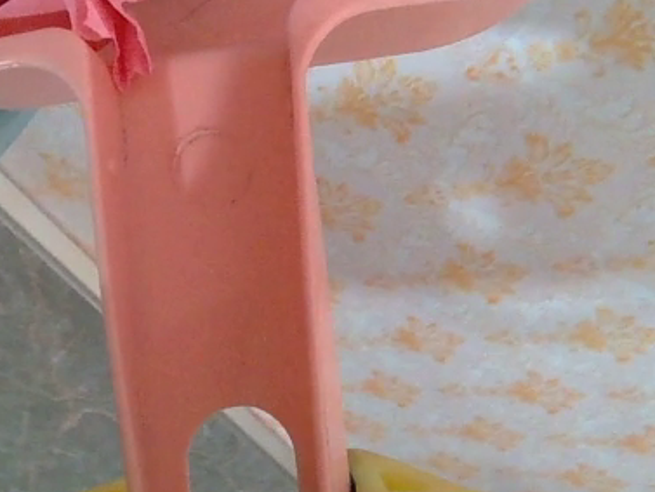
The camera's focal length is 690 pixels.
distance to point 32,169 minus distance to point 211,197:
385 mm
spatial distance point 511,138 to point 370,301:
179 mm
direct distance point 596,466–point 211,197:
588 mm
